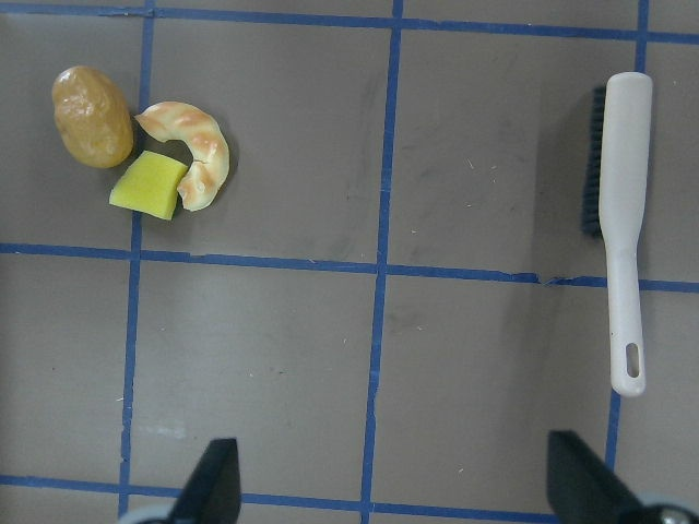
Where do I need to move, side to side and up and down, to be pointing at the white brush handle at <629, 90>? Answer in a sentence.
Adjust 22.6 centimeters to the right and 17.8 centimeters up.
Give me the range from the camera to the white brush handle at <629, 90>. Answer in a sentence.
It's about 43.8 centimeters away.
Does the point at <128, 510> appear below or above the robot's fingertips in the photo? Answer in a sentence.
In the photo, the point at <128, 510> is below the robot's fingertips.
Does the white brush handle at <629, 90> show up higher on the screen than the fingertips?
Yes.
